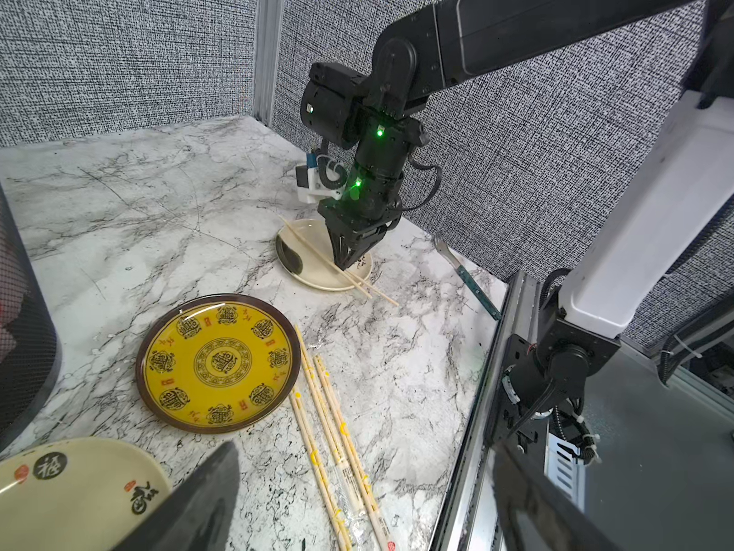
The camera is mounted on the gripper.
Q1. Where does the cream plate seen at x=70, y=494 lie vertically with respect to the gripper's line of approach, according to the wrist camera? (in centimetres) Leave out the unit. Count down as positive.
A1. 13.3

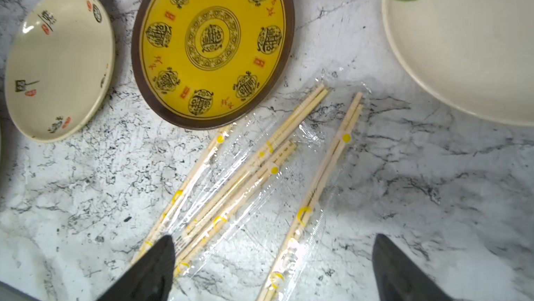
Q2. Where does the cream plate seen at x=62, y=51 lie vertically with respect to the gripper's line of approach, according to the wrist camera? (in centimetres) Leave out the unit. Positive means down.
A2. -3.2

